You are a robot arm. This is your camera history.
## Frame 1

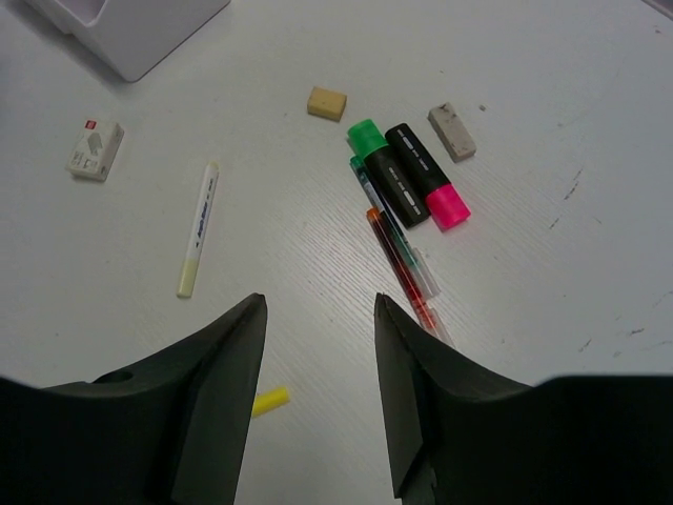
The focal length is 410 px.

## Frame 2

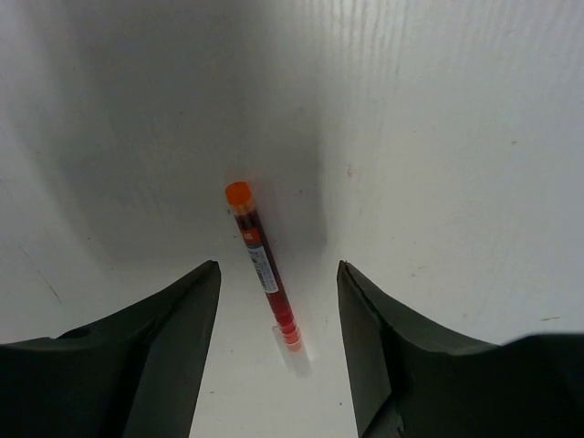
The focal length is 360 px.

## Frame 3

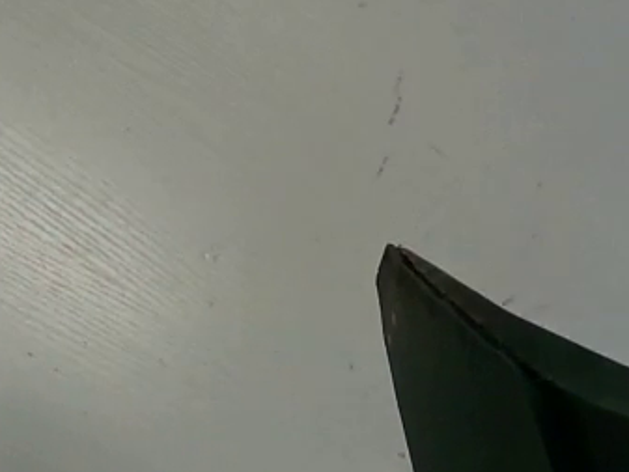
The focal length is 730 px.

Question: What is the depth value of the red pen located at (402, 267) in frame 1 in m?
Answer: 0.340 m

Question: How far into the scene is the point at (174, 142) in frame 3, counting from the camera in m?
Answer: 0.371 m

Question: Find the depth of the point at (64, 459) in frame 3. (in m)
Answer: 0.323 m

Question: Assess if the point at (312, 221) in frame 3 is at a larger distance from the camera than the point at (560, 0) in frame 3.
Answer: Nope

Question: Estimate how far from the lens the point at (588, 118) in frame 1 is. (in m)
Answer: 0.385 m

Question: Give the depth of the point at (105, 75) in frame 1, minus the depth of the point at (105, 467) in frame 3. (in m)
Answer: 0.077 m

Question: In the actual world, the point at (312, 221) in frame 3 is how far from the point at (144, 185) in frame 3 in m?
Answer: 0.093 m

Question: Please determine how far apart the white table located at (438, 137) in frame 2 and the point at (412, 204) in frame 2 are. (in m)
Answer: 0.032 m

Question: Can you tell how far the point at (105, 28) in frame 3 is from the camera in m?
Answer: 0.364 m

